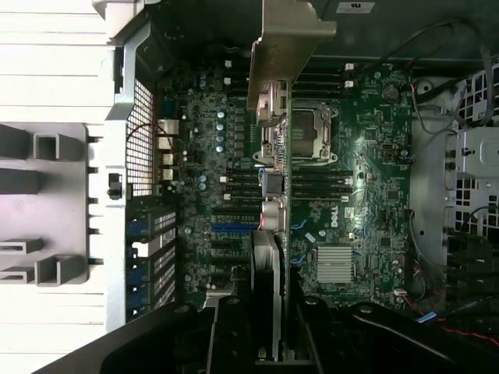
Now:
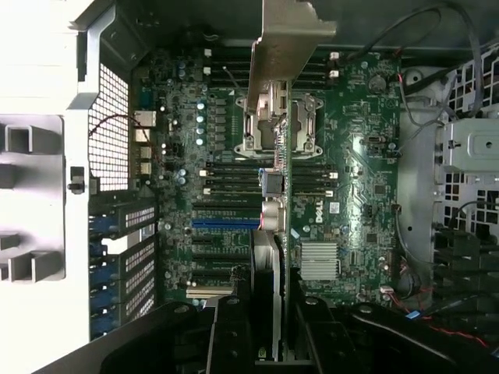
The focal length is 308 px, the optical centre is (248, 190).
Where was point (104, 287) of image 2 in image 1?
[135, 289]
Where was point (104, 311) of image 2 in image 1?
[134, 312]
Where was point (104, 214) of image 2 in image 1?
[134, 219]
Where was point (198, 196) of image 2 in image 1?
[217, 202]
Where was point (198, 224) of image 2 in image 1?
[217, 229]
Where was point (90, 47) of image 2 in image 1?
[126, 61]
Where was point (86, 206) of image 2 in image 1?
[124, 210]
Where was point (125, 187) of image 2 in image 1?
[150, 192]
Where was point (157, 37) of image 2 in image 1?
[179, 49]
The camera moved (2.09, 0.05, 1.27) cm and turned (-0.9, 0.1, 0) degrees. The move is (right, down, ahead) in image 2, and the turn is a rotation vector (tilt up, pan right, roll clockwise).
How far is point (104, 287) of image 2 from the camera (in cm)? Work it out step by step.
Match in image 1: (135, 289)
Lens distortion: small
With the camera's turn undone = (135, 289) rotated by (0.9, -0.1, 0) degrees = (135, 284)
Disparity in x = 135 - 104 = 31 px
Pixels from centre = 135 - 248 = -113 px
Depth = (focal length * move right - pixels from centre * move ahead) / disparity = (308 * 2.09 - (-113) * 1.27) / 31 = (643.72 - (-143.51)) / 31 = 787.23 / 31 = 25.4 cm
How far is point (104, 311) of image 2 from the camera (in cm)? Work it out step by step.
Match in image 1: (134, 312)
Lens distortion: small
With the camera's turn undone = (134, 312) rotated by (0.9, -0.1, 0) degrees = (134, 307)
Disparity in x = 134 - 104 = 30 px
Pixels from centre = 134 - 248 = -114 px
Depth = (focal length * move right - pixels from centre * move ahead) / disparity = (308 * 2.09 - (-114) * 1.27) / 30 = (643.72 - (-144.78)) / 30 = 788.5 / 30 = 26.3 cm
